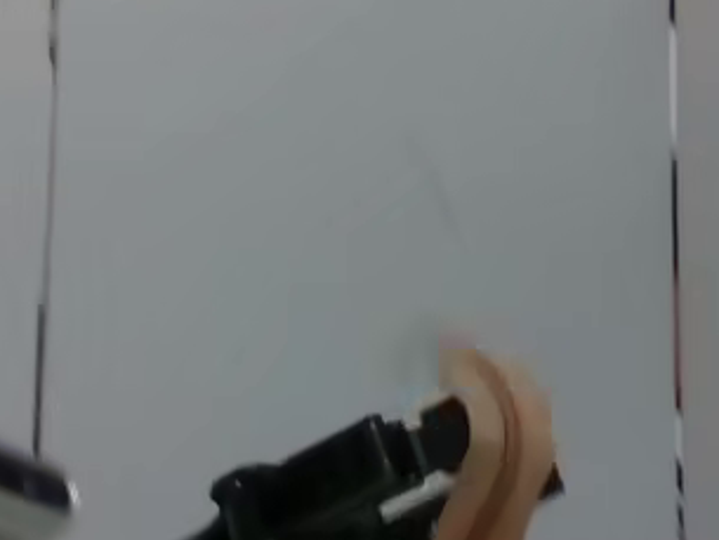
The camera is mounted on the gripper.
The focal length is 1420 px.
### In this picture, how far from the camera is point [576, 427], in inches?
roughly 36 inches

### What is the depth value of point [394, 402], in inches?
roughly 34 inches

### From the camera, how far is point [701, 187], in inches?
roughly 36 inches

